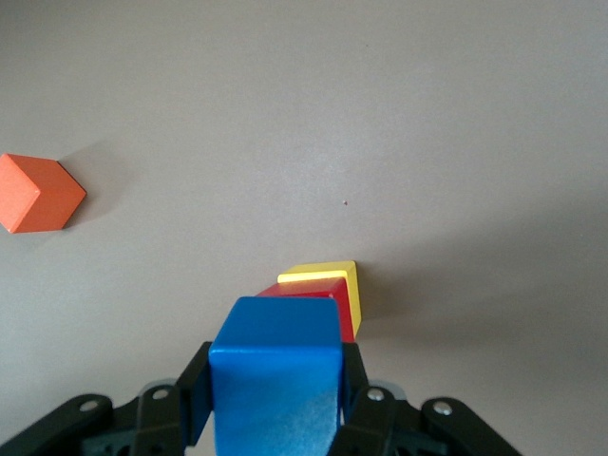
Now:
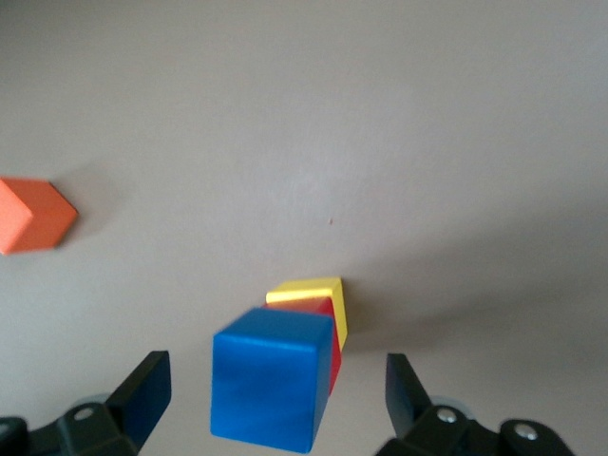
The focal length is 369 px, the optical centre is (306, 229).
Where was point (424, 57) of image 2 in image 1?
[446, 30]
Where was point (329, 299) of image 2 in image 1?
[343, 280]
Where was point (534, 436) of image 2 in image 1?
on the gripper
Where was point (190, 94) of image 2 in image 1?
[201, 71]
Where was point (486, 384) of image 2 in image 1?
[506, 373]
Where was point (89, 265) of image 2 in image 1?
[97, 247]
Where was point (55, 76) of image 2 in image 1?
[64, 53]
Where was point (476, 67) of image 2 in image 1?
[502, 40]
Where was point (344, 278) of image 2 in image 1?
[358, 262]
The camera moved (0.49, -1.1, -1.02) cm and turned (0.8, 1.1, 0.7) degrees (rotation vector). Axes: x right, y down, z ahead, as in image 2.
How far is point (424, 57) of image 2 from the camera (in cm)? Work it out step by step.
Match in image 1: (446, 30)
Lens distortion: small
Without the rotation = (446, 30) rotated by (-0.8, -1.1, -0.7) degrees = (435, 36)
Parallax in y = 36 − 57 = -21 px
Pixels from centre = 36 − 229 = -193 px
Depth = (focal length × move down − pixels from centre × move ahead) ÷ parallax = (369 × (-1.1) − (-193) × (-1.02)) ÷ (-21) = (-405.9 − 196.86) ÷ (-21) = -602.76 ÷ (-21) = 28.7 cm
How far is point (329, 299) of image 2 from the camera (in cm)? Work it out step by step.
Match in image 1: (343, 280)
Lens distortion: small
Without the rotation = (343, 280) rotated by (-0.8, -1.1, -0.7) degrees = (337, 285)
Parallax in y = 285 − 299 = -14 px
Pixels from centre = 285 − 229 = 56 px
Depth = (focal length × move down − pixels from centre × move ahead) ÷ parallax = (369 × (-1.1) − 56 × (-1.02)) ÷ (-14) = (-405.9 − (-57.12)) ÷ (-14) = -348.78 ÷ (-14) = 24.9 cm
